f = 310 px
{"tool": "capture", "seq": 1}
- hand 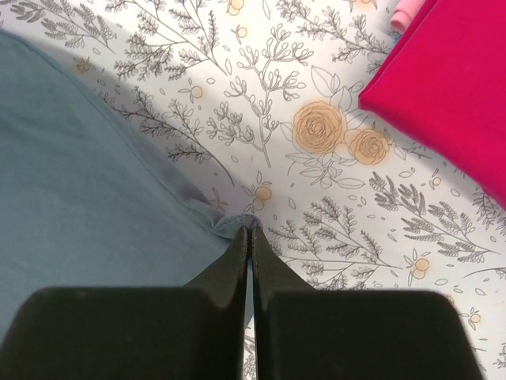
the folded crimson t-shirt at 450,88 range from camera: 16.1 centimetres
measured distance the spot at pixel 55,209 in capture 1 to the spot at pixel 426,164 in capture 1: 31.1 centimetres
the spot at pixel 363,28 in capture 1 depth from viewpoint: 21.5 centimetres
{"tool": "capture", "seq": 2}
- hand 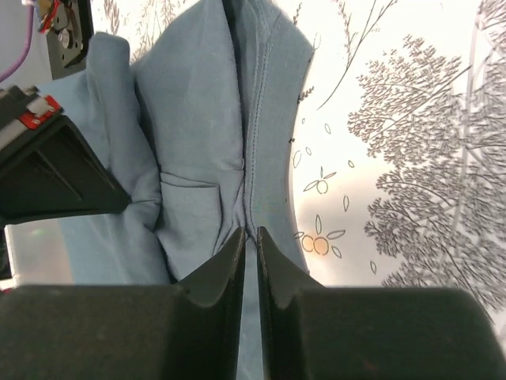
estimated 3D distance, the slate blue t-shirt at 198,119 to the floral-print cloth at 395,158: 11.3 centimetres
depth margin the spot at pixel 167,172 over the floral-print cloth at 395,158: 8.3 centimetres
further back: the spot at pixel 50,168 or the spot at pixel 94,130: the spot at pixel 94,130
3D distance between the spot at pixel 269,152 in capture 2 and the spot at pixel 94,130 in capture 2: 12.9 centimetres
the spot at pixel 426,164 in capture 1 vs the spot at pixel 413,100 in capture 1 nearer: the spot at pixel 413,100 in capture 1
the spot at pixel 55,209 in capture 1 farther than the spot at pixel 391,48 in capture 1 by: 5.8 centimetres
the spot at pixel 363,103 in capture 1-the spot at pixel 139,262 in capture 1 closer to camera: the spot at pixel 363,103 in capture 1
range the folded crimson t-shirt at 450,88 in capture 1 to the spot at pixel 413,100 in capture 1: 2.0 centimetres
